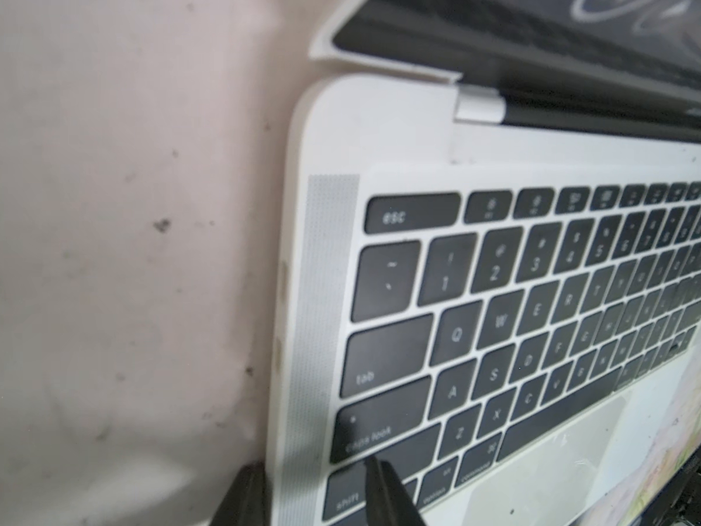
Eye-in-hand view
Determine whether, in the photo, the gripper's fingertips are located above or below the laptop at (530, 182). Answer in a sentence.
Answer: The gripper's fingertips appear below the laptop at (530, 182) in the photo.
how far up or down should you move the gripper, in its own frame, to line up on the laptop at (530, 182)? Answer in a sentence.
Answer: The up/down offset of the laptop at (530, 182) from the tool axis, in the gripper's own frame, is 2.4 in up.
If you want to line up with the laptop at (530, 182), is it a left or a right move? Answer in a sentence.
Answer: With the gripper as reference, the laptop at (530, 182) sits to the right.
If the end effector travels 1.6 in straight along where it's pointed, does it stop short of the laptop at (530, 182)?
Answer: no
